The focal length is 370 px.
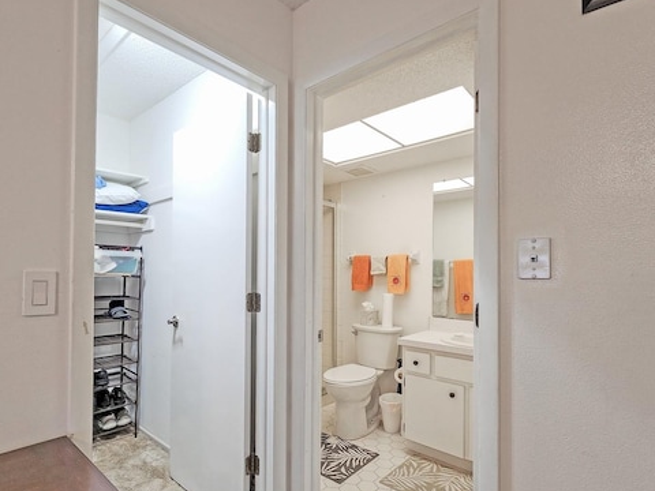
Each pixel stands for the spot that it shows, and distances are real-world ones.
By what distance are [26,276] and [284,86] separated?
1276mm

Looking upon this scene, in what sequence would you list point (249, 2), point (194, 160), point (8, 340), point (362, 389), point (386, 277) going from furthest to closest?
1. point (386, 277)
2. point (362, 389)
3. point (194, 160)
4. point (249, 2)
5. point (8, 340)

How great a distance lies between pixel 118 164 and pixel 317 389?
2.44 m

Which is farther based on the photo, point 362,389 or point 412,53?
point 362,389

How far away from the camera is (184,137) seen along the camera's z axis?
2110mm

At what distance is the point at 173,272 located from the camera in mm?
2152

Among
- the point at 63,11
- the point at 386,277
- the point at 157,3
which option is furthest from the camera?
the point at 386,277

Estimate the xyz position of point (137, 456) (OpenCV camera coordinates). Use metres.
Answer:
(-1.25, 1.38, 2.26)

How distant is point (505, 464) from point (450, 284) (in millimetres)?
1994

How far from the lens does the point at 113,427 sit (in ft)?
8.23

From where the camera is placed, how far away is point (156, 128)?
269 centimetres

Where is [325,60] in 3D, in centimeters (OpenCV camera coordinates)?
(-2, -79, 166)

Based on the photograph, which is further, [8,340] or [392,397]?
[392,397]

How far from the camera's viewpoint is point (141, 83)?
94.2 inches

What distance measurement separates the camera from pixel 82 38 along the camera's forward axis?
105cm

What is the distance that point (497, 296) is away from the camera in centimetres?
114

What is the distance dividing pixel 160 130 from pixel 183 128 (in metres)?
0.47

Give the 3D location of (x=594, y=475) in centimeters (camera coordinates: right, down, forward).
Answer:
(70, 61, 98)

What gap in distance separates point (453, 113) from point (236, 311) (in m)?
1.77

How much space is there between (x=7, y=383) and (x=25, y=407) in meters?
0.08

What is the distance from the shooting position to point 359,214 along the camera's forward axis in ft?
12.1

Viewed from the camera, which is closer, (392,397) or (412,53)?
(412,53)

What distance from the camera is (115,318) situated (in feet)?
8.45
